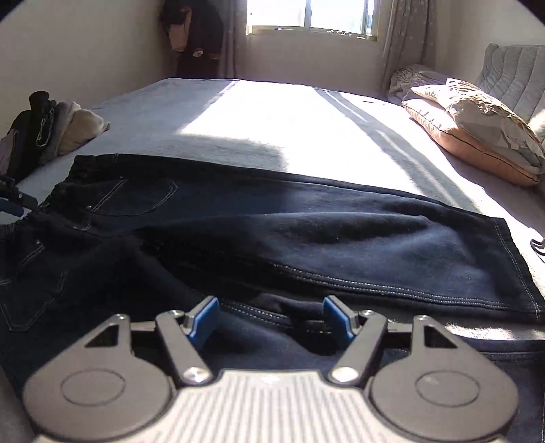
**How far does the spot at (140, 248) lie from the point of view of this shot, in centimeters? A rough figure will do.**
Roughly 22 cm

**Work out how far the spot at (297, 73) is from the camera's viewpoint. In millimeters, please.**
Roughly 2073 mm

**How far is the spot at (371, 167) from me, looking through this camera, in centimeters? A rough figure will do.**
Roughly 44 cm

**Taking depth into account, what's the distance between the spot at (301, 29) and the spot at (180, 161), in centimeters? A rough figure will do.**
Roughly 240 cm

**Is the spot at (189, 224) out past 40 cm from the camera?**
No

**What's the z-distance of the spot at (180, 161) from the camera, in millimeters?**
Roughly 375 mm

